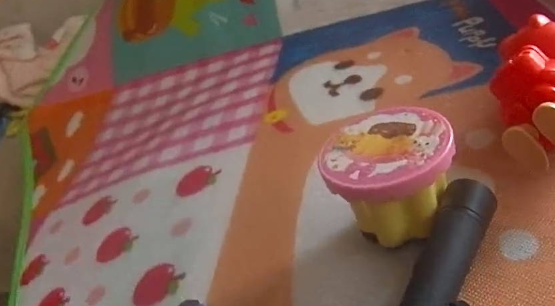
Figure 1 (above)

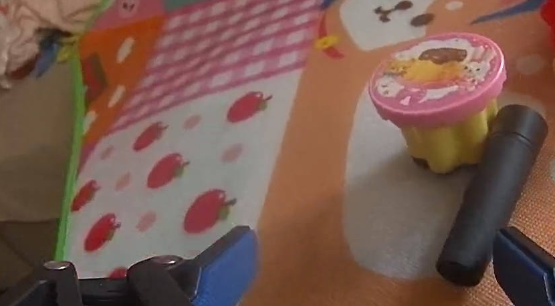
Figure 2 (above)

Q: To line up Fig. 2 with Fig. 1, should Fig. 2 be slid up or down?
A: Down
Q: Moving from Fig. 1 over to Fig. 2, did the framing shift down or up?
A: Down
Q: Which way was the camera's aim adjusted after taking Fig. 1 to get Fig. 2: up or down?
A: Down
